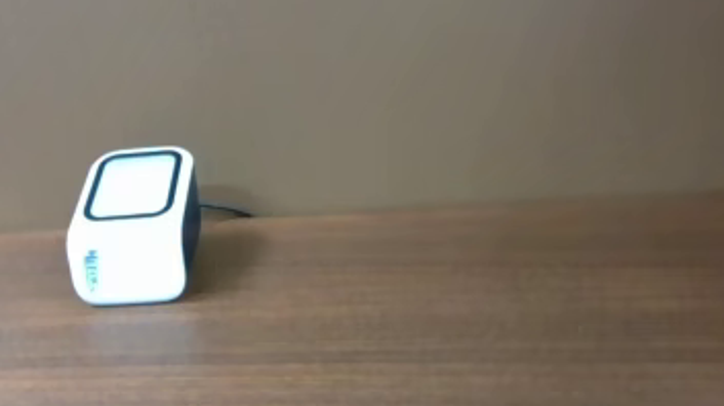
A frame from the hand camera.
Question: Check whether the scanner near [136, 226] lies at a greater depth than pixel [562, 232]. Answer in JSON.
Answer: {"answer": false}

